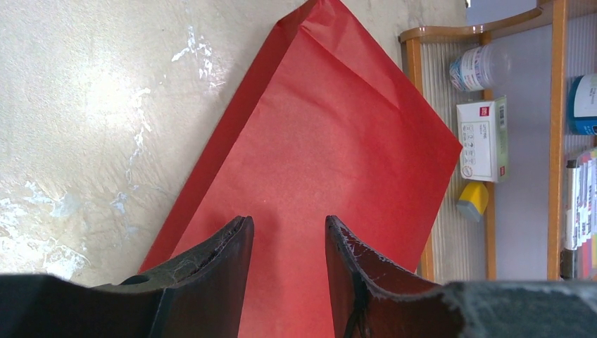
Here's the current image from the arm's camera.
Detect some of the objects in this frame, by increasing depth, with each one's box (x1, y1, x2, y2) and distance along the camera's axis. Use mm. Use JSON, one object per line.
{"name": "red cloth", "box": [142, 0, 461, 337], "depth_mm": 239}
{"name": "clear plastic bottle", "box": [450, 44, 511, 92], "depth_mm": 385}
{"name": "white box", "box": [457, 96, 509, 182], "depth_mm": 411}
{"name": "wooden shelf", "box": [399, 0, 597, 282], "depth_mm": 417}
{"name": "yellow eraser", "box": [457, 181, 489, 222], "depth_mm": 452}

